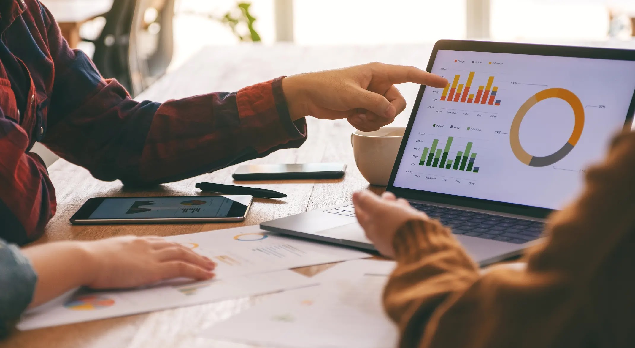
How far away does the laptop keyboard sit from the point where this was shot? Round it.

98 cm, roughly.

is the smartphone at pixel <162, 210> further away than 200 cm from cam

No

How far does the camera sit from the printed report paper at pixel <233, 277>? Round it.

Estimated at 89 cm.

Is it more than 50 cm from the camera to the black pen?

Yes

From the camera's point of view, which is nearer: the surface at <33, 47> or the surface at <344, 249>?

Pretty sure it's the surface at <344, 249>.

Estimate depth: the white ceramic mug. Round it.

It's 118 cm away.

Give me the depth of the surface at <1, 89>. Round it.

The camera is 106 cm from the surface at <1, 89>.

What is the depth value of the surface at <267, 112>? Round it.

About 118 cm.

